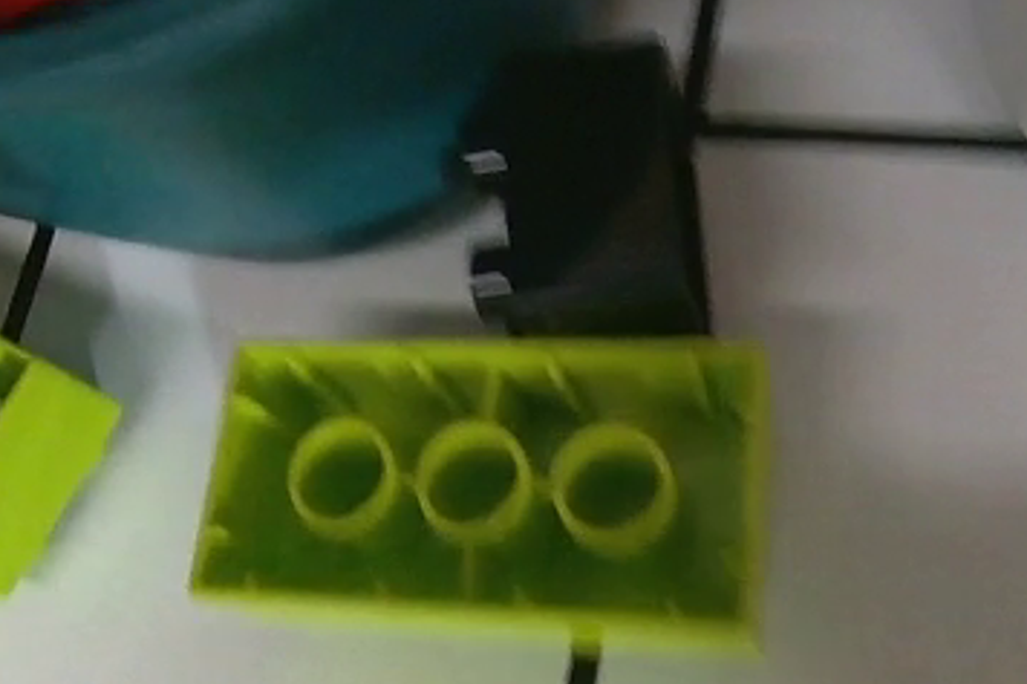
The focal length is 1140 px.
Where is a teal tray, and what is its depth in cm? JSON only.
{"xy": [217, 64], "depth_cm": 10.2}
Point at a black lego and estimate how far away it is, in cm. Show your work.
Position in the image: (578, 194)
Edge pixels: (569, 47), (593, 335)
Span in pixels = sqrt((593 - 569)^2 + (335 - 47)^2) = 289 px
Physical span ≈ 3.3 cm
Depth = focal length * physical span / span in pixels = 1140 * 3.3 / 289 = 13.0 cm
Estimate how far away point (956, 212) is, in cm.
14.5
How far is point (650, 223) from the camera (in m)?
0.120
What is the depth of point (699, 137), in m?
0.157
